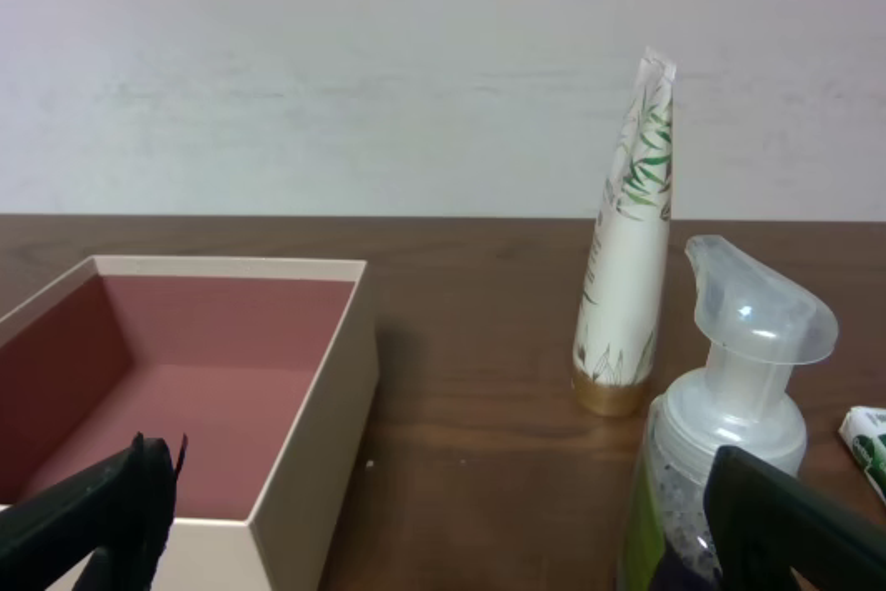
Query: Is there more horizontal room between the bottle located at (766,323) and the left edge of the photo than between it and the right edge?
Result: Yes
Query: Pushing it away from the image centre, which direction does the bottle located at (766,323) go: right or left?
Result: Right
